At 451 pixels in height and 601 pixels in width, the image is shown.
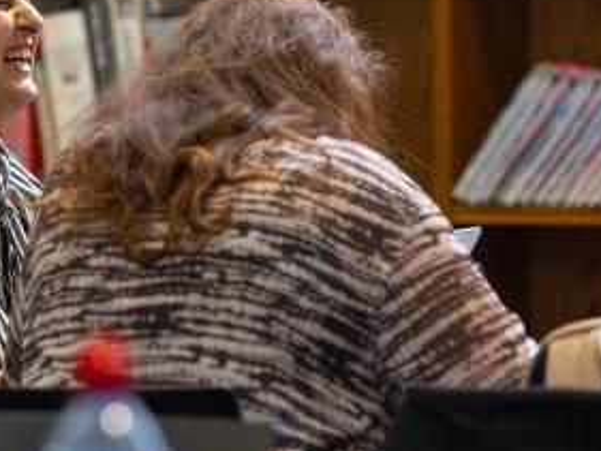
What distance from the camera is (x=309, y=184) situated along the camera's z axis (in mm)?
4337

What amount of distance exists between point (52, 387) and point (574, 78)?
12.3ft

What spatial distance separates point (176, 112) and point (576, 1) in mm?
3730

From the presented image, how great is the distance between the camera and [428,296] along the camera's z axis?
432cm

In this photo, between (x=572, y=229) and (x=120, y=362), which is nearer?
(x=120, y=362)

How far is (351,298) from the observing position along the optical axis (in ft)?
14.2

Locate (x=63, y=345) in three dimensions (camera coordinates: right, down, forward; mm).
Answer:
(-248, 125, 4480)

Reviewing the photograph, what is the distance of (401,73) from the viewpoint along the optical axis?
8297 millimetres

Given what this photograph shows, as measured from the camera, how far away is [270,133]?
14.6ft

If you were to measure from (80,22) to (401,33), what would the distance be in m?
0.71

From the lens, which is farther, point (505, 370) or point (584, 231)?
point (584, 231)

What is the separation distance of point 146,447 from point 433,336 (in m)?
2.25

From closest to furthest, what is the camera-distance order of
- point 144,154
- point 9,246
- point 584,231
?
point 144,154 → point 9,246 → point 584,231

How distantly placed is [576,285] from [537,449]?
448cm

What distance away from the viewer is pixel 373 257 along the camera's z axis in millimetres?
4328

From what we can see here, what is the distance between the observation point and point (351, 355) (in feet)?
14.4

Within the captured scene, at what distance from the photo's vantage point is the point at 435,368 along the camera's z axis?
170 inches

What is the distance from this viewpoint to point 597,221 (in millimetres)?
7577

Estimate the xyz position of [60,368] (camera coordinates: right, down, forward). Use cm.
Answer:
(-25, 15, 449)

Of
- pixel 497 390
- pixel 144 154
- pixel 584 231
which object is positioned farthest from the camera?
pixel 584 231

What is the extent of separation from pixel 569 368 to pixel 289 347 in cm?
39

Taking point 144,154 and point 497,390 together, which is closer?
point 497,390

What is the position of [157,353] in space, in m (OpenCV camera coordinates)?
(-0.14, 0.13, 4.32)
